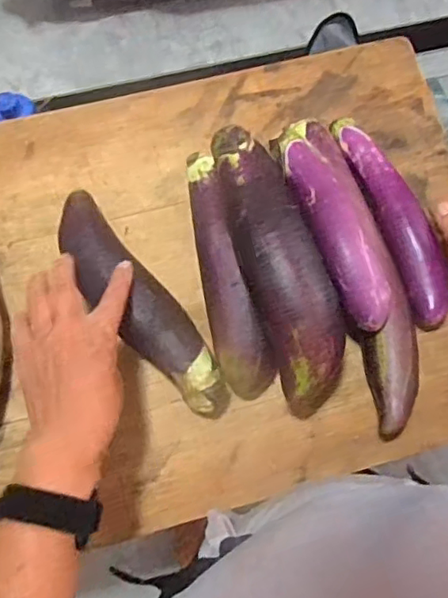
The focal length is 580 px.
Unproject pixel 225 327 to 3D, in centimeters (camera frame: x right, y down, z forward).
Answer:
(0.3, 2.1, 51.9)

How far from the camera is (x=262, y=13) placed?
4.994 ft

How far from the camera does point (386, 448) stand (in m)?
0.523

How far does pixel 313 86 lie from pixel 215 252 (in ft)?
0.740

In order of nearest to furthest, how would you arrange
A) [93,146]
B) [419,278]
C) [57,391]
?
[57,391] → [419,278] → [93,146]

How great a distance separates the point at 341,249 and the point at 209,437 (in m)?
0.211

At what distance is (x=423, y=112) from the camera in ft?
1.918

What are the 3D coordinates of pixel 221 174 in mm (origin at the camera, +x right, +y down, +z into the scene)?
(-2, -115, 517)

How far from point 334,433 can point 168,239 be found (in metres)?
0.243

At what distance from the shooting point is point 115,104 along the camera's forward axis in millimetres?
623

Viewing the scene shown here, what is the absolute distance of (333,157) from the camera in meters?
0.545

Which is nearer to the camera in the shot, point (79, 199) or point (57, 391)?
point (57, 391)

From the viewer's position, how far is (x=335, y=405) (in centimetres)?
54.1

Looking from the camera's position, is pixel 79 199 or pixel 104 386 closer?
pixel 104 386

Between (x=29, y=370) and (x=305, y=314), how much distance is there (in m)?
0.218

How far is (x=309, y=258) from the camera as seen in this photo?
46.0cm

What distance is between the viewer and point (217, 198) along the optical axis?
53.2cm

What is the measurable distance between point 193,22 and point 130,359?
1233 mm

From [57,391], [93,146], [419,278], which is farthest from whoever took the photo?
[93,146]

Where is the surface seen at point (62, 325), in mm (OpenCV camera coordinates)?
(-125, 17, 473)

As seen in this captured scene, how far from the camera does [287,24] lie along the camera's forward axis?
1544 millimetres

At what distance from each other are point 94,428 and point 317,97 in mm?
397

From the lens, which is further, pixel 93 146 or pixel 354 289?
pixel 93 146
